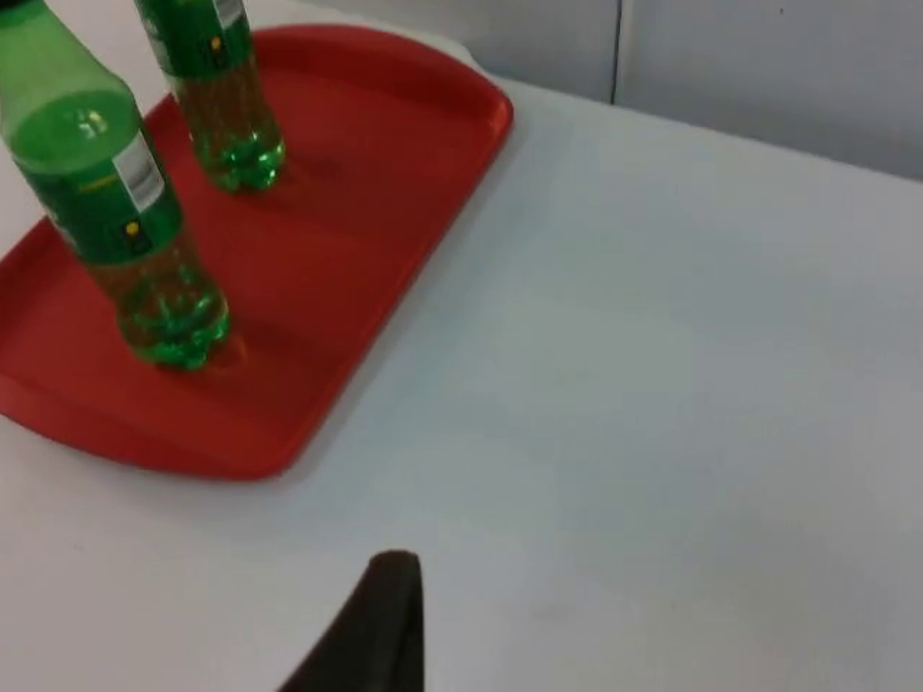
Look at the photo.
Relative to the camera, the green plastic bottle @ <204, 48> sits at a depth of 525 millimetres.
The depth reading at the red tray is 647 millimetres.
